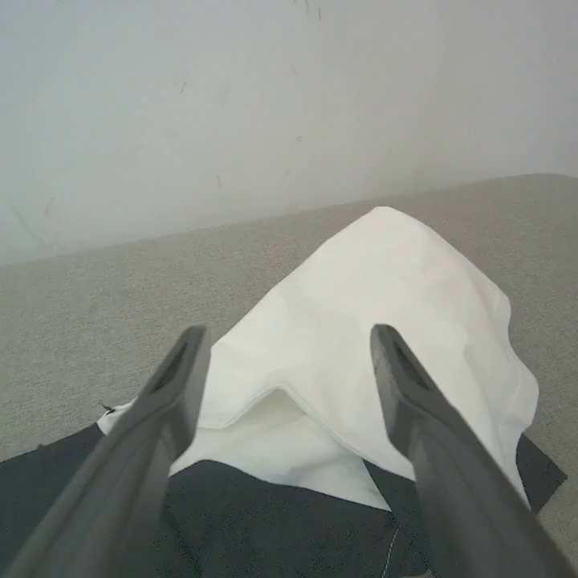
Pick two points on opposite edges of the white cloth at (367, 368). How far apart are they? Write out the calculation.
True span ≈ 19.2 cm
Endpoints: (346, 498), (395, 210)
Apparent span = √((395 - 346)² + (498 - 210)²) = 292 px
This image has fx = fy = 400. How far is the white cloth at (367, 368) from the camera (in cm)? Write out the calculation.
Distance = focal length · true span / apparent span = 400 · 19.2 / 292 = 26.3 cm
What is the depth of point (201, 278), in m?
0.356
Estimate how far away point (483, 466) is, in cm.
6.3
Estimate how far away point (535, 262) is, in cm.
38.2
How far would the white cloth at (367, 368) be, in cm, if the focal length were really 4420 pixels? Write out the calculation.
Distance = focal length · true span / apparent span = 4420 · 19.2 / 292 = 290.6 cm
